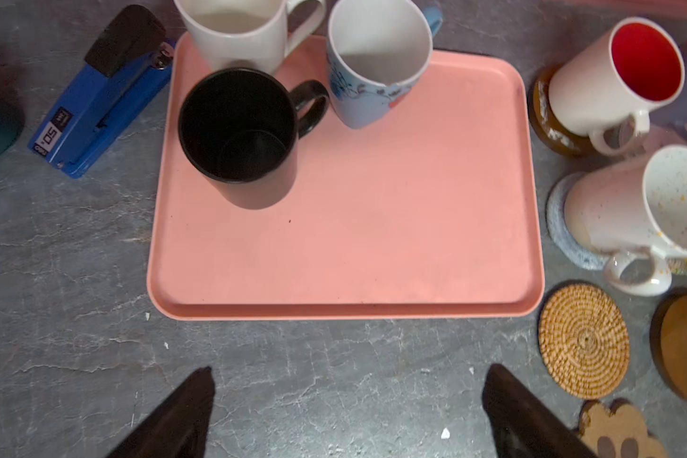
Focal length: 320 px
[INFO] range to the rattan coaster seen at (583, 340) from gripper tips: 355 millimeters
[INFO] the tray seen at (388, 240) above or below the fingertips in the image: above
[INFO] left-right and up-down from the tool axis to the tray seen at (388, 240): 44 millimeters to the right / 90 millimeters down
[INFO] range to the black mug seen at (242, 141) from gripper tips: 262 millimeters
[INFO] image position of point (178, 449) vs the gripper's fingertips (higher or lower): lower
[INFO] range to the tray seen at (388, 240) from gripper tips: 234 millimeters
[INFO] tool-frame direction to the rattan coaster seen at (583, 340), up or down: down
